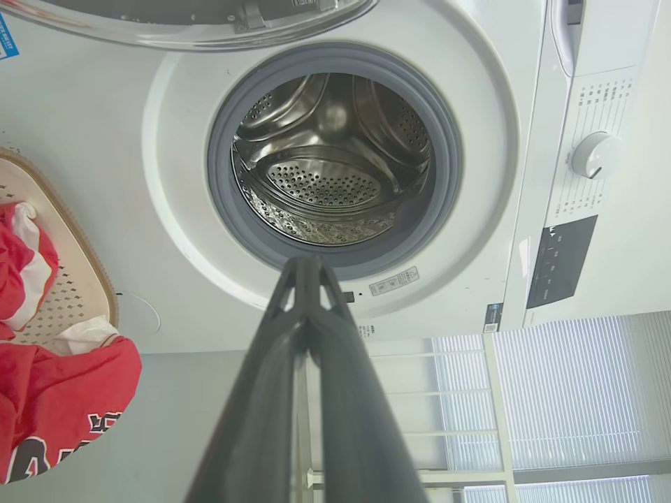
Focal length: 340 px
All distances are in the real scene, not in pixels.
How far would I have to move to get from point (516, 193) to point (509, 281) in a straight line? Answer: 151mm
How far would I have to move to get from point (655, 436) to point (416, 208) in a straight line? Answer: 2026mm
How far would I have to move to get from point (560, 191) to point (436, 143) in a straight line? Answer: 180mm
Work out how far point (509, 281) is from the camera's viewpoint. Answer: 543mm
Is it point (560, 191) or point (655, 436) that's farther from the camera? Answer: point (655, 436)
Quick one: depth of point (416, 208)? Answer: 513mm
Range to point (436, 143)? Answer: 446mm
